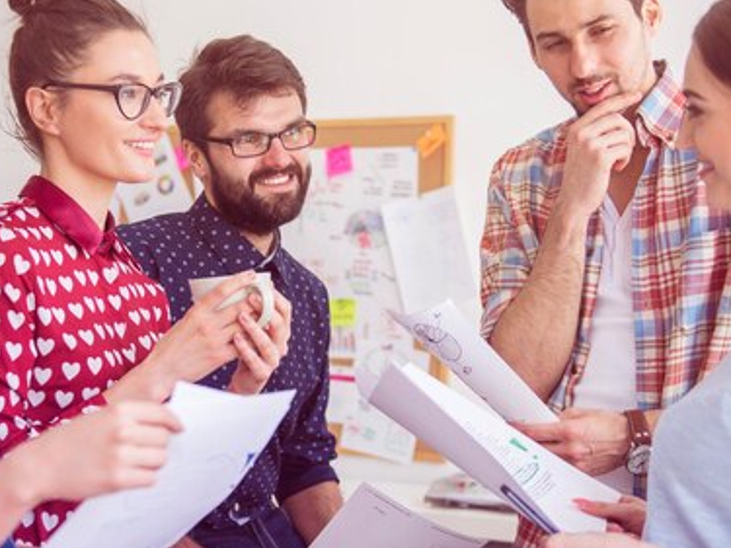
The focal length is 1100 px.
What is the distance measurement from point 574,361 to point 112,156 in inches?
28.1

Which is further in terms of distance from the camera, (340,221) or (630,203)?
(340,221)

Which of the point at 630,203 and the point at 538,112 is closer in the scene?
the point at 630,203

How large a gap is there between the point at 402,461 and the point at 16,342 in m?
1.77

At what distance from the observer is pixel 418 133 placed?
116 inches

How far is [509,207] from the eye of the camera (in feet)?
5.74

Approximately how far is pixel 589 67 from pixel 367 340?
1.48m

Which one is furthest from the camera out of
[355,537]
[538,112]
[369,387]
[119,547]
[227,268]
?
[538,112]

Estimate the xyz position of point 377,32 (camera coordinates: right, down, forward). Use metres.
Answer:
(0.03, -0.64, 2.96)

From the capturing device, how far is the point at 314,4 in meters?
2.99

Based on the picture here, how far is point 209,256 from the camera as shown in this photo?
2.10 m

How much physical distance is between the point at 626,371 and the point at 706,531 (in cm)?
50

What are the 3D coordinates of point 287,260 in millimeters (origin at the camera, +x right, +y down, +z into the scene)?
(-159, -28, 2237)

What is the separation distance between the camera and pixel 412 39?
9.62 ft

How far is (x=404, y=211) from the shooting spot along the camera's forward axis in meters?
2.95

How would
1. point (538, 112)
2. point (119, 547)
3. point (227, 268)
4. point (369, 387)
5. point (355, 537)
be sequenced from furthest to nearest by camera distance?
1. point (538, 112)
2. point (227, 268)
3. point (355, 537)
4. point (369, 387)
5. point (119, 547)

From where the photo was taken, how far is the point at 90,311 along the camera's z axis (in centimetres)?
142

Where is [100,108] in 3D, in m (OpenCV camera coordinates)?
(-0.37, -0.23, 1.51)

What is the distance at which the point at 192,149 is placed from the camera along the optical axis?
2182 mm

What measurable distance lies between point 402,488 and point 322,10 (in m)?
1.29

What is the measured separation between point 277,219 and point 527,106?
3.19ft

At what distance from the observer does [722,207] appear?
1.16 m
